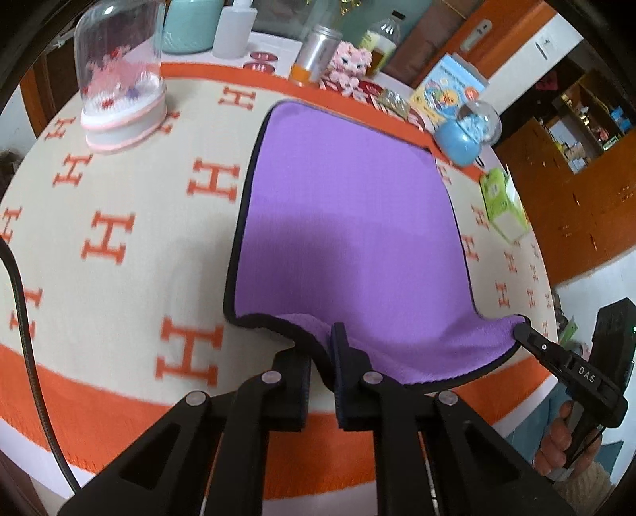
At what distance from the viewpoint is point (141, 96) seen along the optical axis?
0.148 metres

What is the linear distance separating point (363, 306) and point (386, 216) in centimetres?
10.9

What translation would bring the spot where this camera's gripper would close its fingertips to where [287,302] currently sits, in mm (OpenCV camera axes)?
(-21, -10, 52)

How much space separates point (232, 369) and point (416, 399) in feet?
0.418

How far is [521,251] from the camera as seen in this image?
434 millimetres

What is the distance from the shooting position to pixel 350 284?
0.209 metres

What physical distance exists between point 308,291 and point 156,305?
0.118m

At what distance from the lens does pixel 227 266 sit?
179 millimetres

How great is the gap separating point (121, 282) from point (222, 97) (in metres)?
0.255

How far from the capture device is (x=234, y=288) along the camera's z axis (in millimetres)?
171

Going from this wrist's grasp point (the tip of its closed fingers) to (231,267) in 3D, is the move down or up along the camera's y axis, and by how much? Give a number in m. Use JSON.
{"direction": "up", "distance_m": 0.036}

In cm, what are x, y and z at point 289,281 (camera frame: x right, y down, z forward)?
(-2.1, 1.0, 18.9)

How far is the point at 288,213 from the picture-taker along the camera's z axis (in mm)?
209

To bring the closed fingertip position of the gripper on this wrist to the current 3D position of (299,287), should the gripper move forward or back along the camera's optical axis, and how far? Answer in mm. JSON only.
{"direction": "forward", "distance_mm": 60}

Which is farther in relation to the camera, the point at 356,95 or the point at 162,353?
the point at 356,95

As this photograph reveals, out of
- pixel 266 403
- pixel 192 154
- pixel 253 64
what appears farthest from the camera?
pixel 253 64

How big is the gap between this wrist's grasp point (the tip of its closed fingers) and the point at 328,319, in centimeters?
6.0

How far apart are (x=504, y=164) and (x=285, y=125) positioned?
2352 millimetres

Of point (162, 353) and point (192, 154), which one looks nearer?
point (162, 353)

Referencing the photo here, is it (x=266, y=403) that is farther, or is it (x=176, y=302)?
(x=176, y=302)

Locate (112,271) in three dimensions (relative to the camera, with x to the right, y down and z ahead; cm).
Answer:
(-15.6, 0.2, 14.0)

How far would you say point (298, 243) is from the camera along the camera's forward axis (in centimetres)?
20.3

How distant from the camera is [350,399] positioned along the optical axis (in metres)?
0.072

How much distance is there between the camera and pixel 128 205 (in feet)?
0.525

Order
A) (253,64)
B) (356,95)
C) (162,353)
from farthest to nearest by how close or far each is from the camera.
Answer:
(356,95) → (253,64) → (162,353)

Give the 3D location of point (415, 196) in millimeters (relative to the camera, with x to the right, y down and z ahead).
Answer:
(131, -95, 295)
